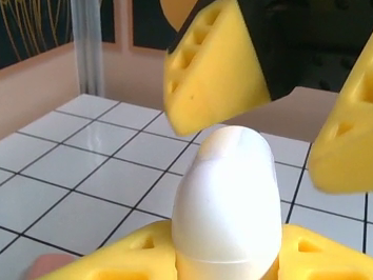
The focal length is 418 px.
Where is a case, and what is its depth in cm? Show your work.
Position in the image: (227, 211)
Edges: (172, 236), (281, 236)
Span in the image = 281 - 172 = 109 px
Physical span ≈ 2.0 cm
Distance = focal length × physical span / span in the image = 418 × 2.0 / 109 = 7.7 cm
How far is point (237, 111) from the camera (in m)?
0.19
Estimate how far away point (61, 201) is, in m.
0.57
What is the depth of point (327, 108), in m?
0.80
